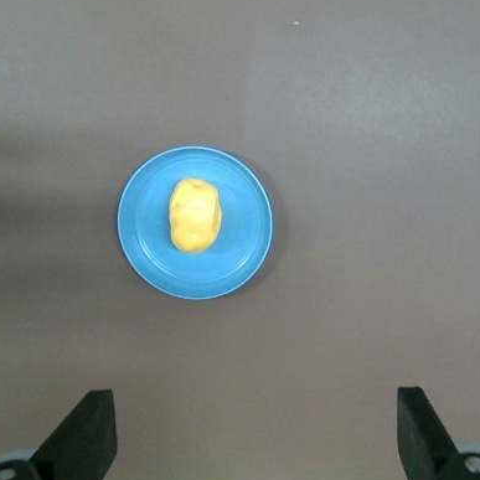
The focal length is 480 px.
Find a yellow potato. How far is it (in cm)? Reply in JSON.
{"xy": [194, 215], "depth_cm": 58.0}
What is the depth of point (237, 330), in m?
0.66
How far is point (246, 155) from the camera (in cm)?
62.3
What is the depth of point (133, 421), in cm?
68.1
